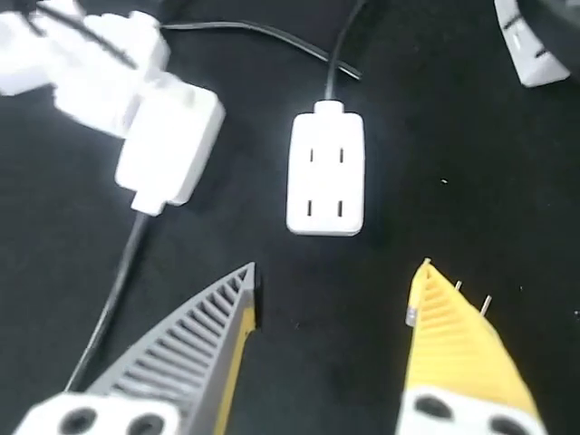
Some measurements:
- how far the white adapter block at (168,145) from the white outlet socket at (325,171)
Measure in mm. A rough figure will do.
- About 65 millimetres
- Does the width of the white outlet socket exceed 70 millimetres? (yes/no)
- No
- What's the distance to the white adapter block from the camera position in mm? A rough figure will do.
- About 167 millimetres
